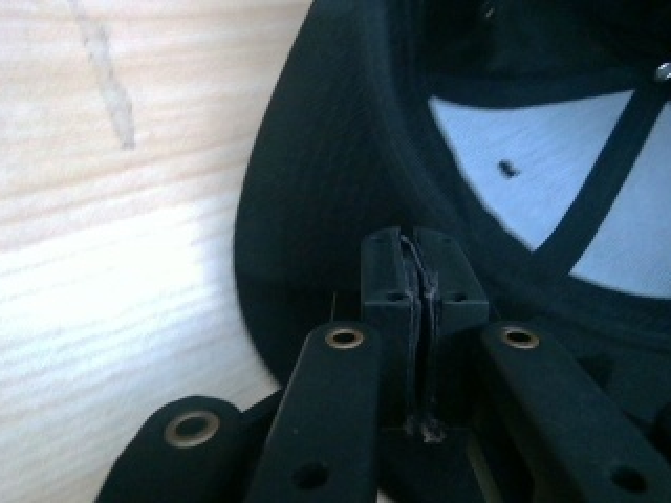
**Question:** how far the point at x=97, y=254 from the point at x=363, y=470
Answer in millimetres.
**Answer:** approximately 134 mm

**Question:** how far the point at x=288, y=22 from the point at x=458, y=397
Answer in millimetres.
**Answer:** approximately 201 mm

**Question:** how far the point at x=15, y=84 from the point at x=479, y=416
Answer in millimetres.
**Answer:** approximately 203 mm

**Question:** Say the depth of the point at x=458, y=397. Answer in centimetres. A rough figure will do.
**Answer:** approximately 8 cm

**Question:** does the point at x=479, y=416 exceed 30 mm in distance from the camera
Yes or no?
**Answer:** yes

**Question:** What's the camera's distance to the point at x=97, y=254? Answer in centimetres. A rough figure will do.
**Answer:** approximately 15 cm

